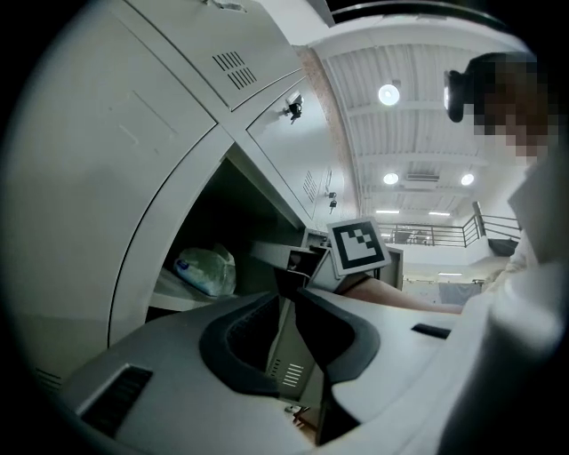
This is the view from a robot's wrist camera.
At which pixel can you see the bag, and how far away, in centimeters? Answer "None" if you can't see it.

<205, 270>, 24.8 cm

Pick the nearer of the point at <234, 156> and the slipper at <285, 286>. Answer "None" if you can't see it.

None

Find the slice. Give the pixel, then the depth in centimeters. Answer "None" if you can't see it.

None

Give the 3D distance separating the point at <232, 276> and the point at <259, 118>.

Around 30.7 cm.

